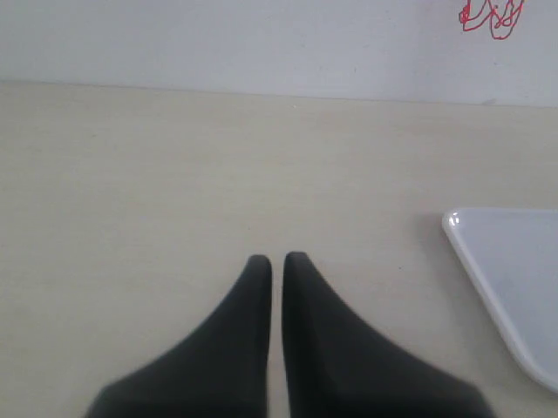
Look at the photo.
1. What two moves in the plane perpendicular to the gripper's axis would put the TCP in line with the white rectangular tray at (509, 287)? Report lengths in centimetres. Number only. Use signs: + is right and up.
(19, -13)
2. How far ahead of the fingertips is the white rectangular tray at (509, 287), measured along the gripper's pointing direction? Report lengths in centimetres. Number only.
21
